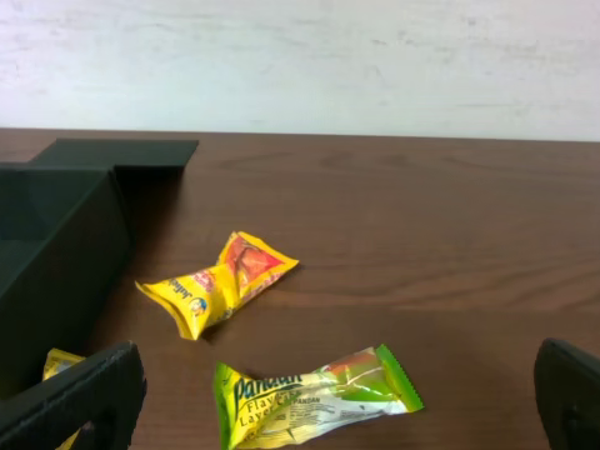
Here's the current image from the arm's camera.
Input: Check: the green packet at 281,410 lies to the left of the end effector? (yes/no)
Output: Yes
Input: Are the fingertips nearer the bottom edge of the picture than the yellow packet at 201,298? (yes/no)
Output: Yes
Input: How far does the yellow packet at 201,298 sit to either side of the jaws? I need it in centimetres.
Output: 9.4 cm left
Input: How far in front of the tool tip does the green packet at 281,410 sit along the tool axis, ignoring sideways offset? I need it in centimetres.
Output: Approx. 9.4 cm
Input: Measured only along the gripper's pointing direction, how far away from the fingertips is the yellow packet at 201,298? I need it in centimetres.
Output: Approx. 16.7 cm
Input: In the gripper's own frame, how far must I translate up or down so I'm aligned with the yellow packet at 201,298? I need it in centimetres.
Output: 9.7 cm down
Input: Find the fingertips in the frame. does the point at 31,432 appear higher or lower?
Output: Lower
